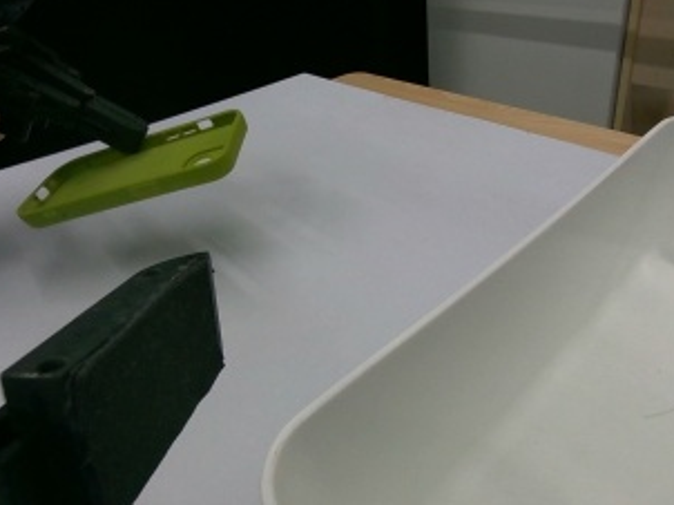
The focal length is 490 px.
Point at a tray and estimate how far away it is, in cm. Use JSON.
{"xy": [534, 401], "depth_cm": 23.1}
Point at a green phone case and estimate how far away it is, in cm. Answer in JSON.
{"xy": [186, 157], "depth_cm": 32.3}
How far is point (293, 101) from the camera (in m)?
0.642
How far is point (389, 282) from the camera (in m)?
0.316
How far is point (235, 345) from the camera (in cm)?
28.1
